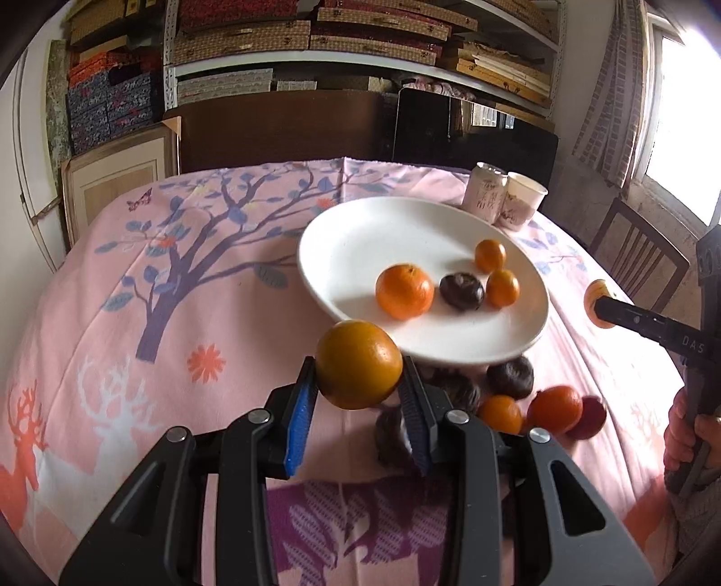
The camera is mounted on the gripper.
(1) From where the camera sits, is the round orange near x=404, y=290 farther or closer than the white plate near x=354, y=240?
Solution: Closer.
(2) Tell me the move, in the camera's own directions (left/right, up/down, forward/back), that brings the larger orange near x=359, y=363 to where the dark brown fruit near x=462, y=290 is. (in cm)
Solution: 9.3 cm right / 2.9 cm up / 13.9 cm forward.
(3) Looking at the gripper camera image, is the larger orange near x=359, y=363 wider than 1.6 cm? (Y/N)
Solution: Y.
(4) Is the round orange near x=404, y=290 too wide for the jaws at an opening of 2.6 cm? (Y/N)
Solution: Y.
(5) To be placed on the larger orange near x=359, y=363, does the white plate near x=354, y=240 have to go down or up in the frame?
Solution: Down.
